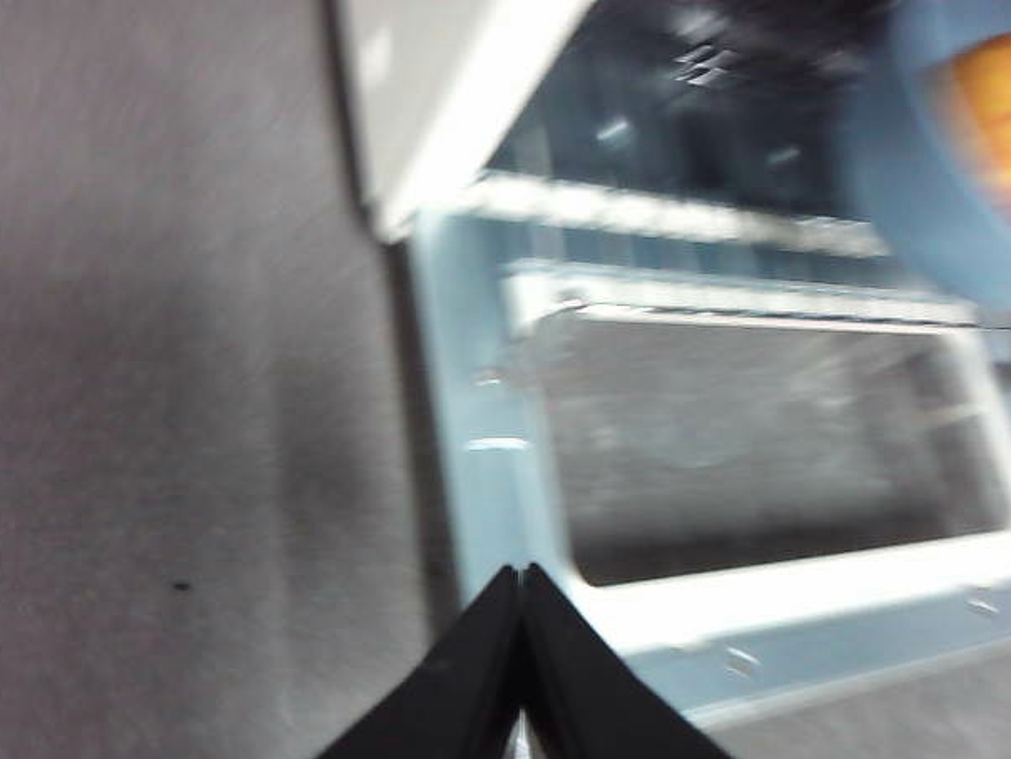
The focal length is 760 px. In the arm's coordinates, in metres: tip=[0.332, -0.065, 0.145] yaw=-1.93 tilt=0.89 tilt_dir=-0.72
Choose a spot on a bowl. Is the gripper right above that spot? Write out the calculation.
Bowl: at (928, 219)
Spot straight below the gripper: (356, 673)
Error right in the picture ≈ 0.170 m
Error up in the picture ≈ 0.150 m
Picture right, in the arm's axes = (cos(yaw), sin(yaw)) = (cos(-1.93), sin(-1.93)) = (-0.352, -0.936)
Picture up, in the arm's axes = (-sin(yaw), cos(yaw)) = (0.936, -0.352)
Move = error right × picture right + error up × picture up = 0.170 × (-0.352, -0.936) + 0.150 × (0.936, -0.352) = (0.081, -0.212) m
Goal = tip + move = (0.332, -0.065) + (0.081, -0.212) = (0.413, -0.277) m
Length of the move = √(0.081² + (-0.212)²) = 0.227 m
Lined up (within 0.02 m)? 0.227 ≥ 0.02, so no
